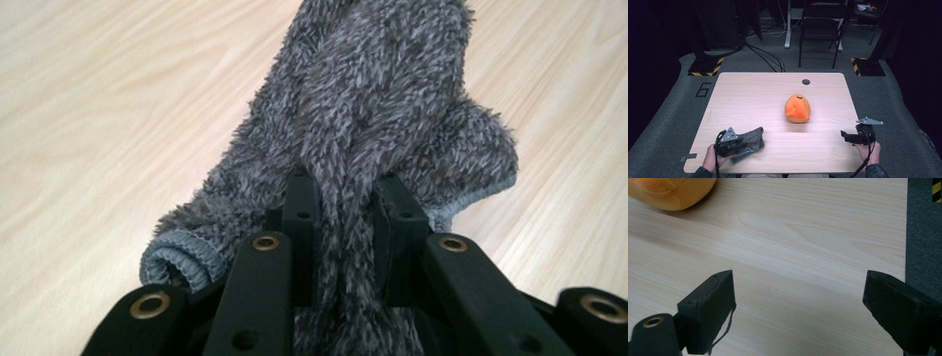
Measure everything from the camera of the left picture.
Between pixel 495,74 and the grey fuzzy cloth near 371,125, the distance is 140 millimeters.
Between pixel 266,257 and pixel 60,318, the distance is 124 millimeters.
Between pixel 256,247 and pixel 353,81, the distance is 58 millimeters.
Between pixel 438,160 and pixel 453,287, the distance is 51 millimeters.
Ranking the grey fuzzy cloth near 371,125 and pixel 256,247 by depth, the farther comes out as the grey fuzzy cloth near 371,125.
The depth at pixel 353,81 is 99 millimeters.
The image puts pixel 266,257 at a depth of 68 millimeters.
